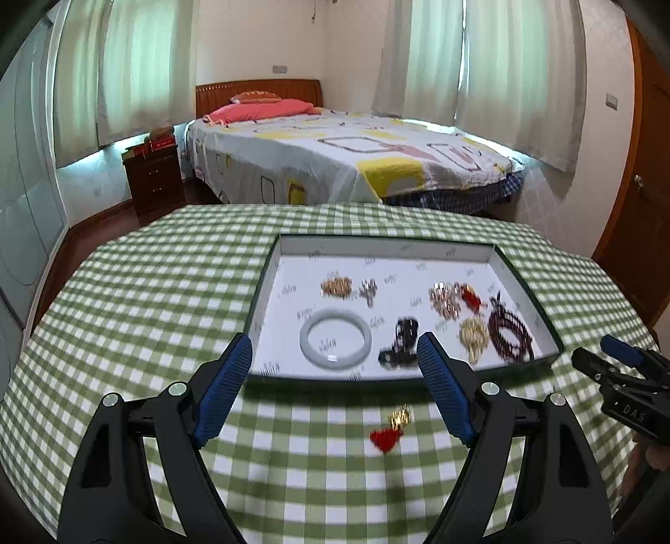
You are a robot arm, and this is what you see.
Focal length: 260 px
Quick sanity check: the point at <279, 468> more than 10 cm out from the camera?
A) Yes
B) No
A
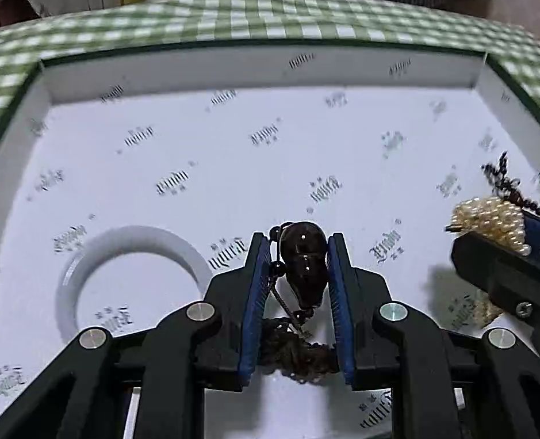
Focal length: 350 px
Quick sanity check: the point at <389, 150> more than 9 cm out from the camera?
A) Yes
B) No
A
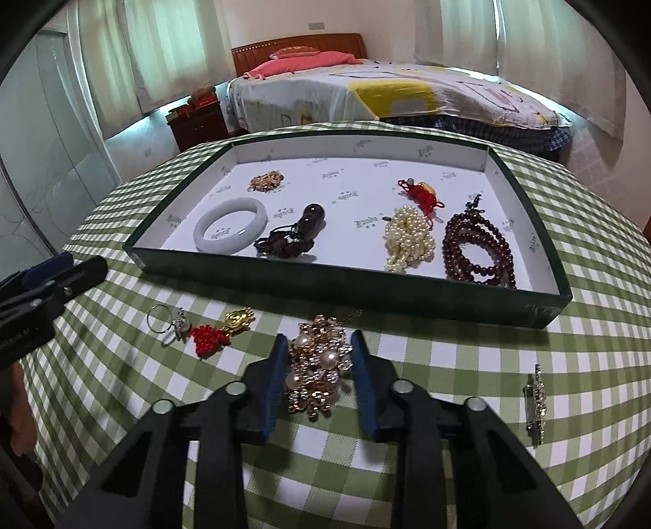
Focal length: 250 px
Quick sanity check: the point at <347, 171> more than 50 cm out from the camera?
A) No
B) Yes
A
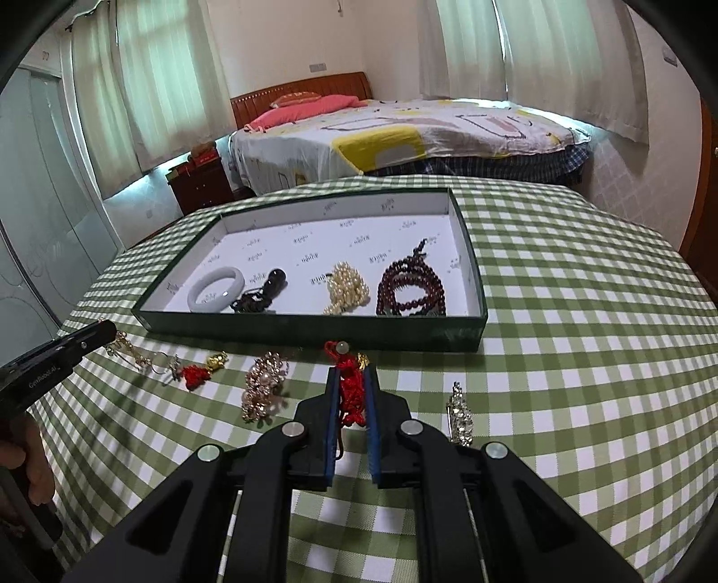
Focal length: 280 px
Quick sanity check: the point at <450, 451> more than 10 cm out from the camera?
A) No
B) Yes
A
